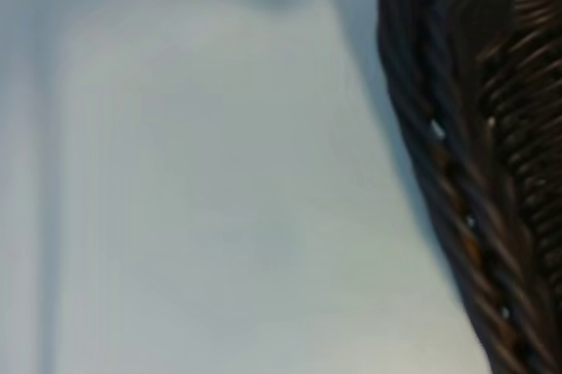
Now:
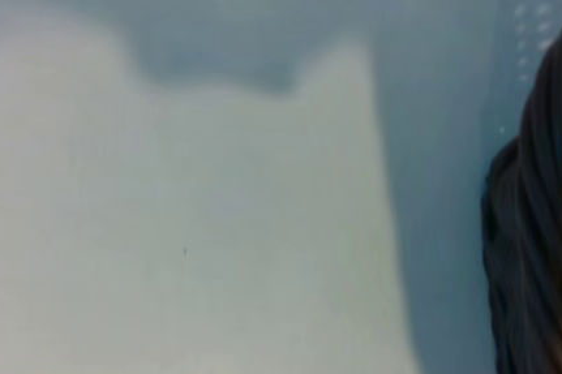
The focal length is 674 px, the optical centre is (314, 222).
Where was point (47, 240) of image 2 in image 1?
[110, 194]
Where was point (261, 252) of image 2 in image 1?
[270, 173]
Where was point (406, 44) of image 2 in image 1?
out of view
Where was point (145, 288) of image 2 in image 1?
[188, 218]
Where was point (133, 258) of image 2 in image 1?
[174, 197]
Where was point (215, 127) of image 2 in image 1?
[211, 80]
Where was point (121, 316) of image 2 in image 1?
[176, 243]
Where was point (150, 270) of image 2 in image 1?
[189, 203]
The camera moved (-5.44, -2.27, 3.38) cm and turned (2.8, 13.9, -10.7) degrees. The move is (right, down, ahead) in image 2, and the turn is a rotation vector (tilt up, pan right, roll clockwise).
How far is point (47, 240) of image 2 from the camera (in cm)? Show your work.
In image 1: (110, 194)
Lens distortion: small
Corrected for the turn = (110, 194) rotated by (-2.8, -13.9, 10.7) degrees = (-78, 168)
Shift in x = -78 − 47 = -125 px
Pixels from centre = -78 − 314 = -392 px
Depth = (focal length × move right − pixels from centre × move ahead) ÷ shift = (674 × (-5.44) − (-392) × 3.38) ÷ (-125) = (-3666.56 − (-1324.96)) ÷ (-125) = -2341.6 ÷ (-125) = 18.7 cm
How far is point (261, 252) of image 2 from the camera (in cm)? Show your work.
In image 1: (270, 173)
Lens distortion: small
Corrected for the turn = (270, 173) rotated by (-2.8, -13.9, 10.7) degrees = (108, 181)
Shift in x = 108 − 261 = -153 px
Pixels from centre = 108 − 314 = -206 px
Depth = (focal length × move right − pixels from centre × move ahead) ÷ shift = (674 × (-5.44) − (-206) × 3.38) ÷ (-153) = (-3666.56 − (-696.28)) ÷ (-153) = -2970.28 ÷ (-153) = 19.4 cm
